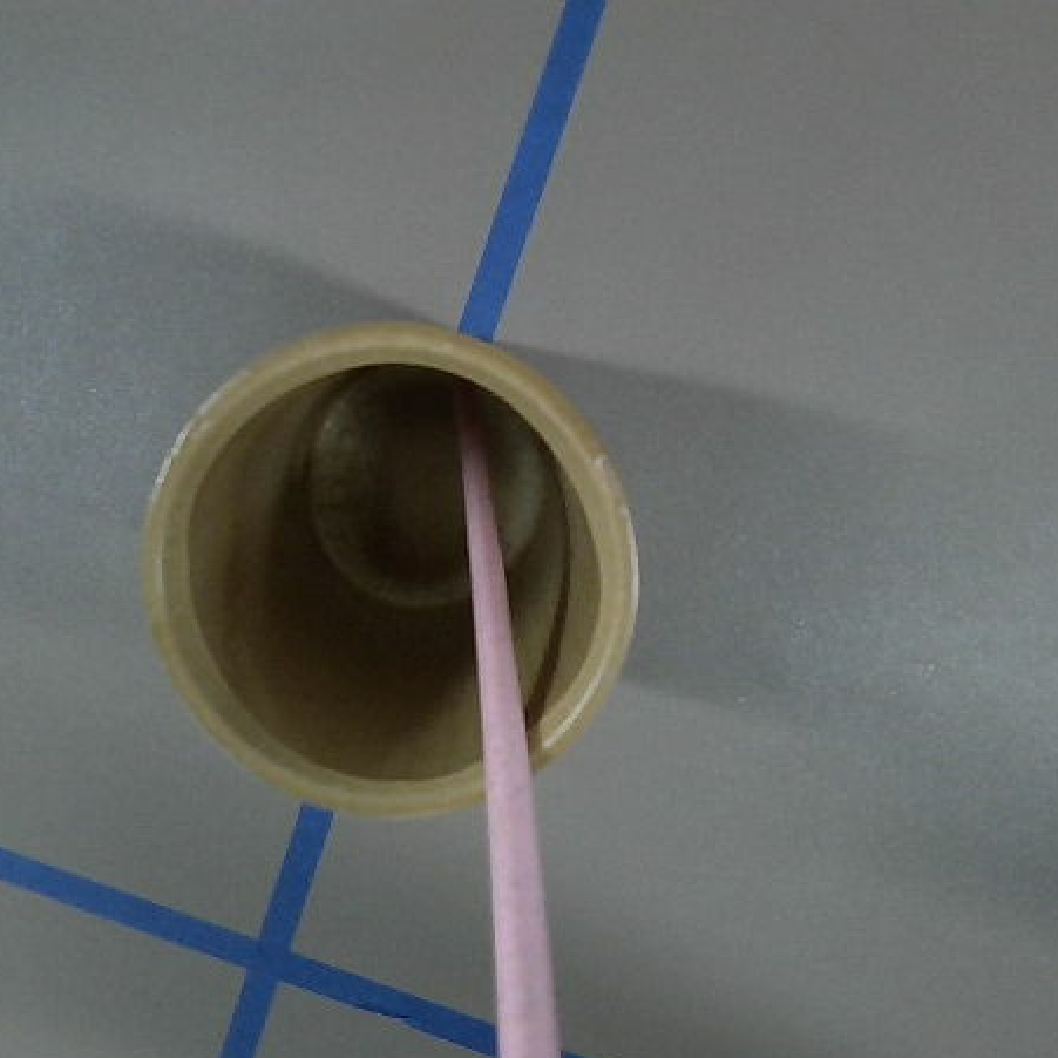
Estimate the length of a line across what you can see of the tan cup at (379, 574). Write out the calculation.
Physical size ≈ 8.4 cm
Opposite edges: (175, 677), (607, 461)
Apparent size = √((607 - 175)² + (677 - 461)²) = 483 px
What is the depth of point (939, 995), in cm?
31.1
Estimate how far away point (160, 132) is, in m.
0.296
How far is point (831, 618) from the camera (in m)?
0.299
